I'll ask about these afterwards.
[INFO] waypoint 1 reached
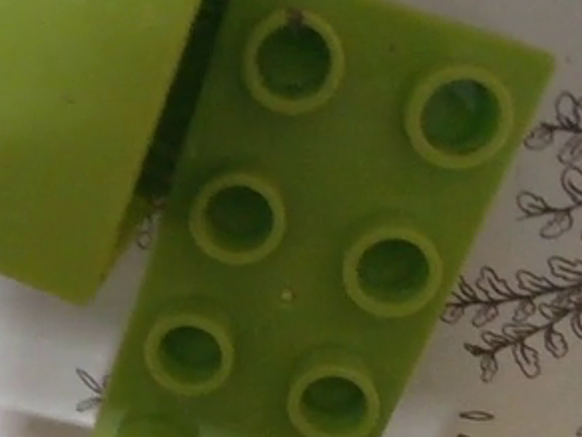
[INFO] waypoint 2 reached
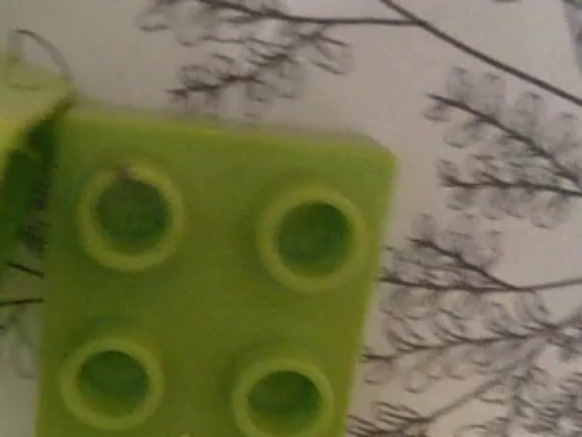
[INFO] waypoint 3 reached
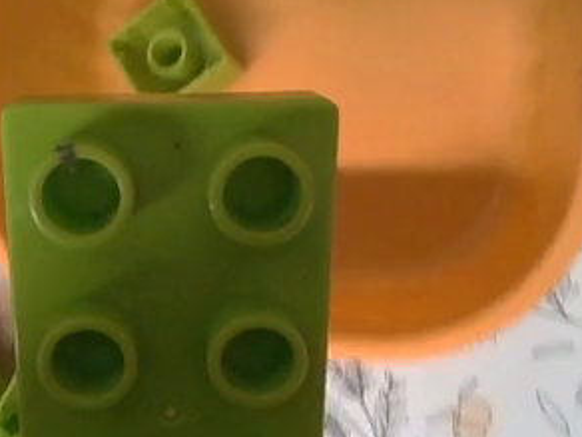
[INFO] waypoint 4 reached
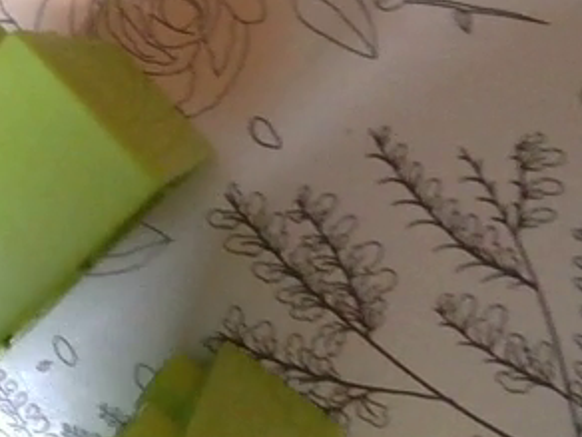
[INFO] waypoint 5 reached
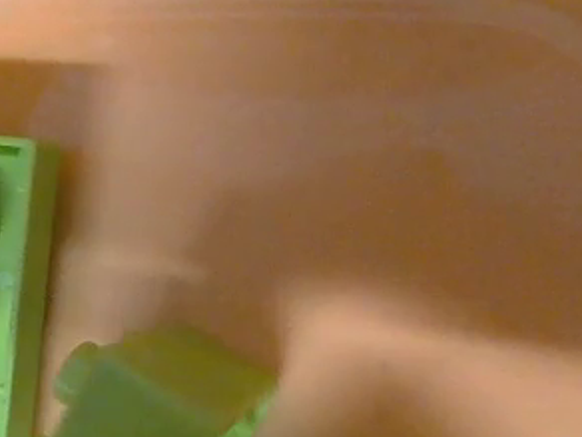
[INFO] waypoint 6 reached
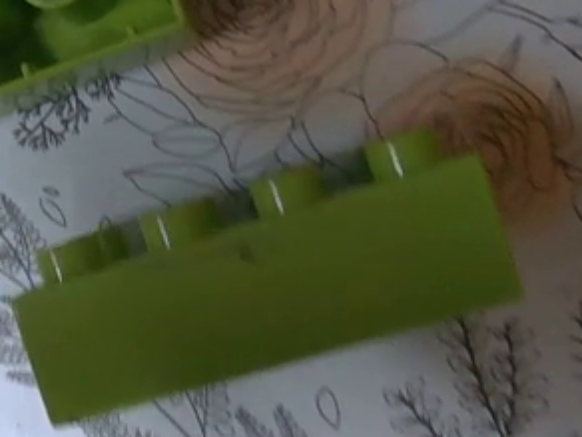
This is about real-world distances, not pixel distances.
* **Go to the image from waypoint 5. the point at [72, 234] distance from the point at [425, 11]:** 7 cm
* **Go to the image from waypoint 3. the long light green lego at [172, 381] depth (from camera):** 8 cm
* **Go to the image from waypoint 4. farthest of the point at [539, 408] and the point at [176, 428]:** the point at [539, 408]
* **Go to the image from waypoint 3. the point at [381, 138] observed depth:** 25 cm
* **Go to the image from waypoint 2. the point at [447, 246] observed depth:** 9 cm
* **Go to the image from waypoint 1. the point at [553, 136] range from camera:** 9 cm
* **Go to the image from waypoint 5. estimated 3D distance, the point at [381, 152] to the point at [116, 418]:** 6 cm
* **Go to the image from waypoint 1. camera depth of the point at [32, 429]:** 10 cm
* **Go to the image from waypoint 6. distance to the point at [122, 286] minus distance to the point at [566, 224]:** -3 cm
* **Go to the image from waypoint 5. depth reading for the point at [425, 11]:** 12 cm
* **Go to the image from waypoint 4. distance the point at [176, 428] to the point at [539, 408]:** 5 cm
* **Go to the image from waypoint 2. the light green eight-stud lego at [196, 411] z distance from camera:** 8 cm
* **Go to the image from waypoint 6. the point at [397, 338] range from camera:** 13 cm
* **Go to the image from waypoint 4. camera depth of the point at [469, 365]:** 10 cm
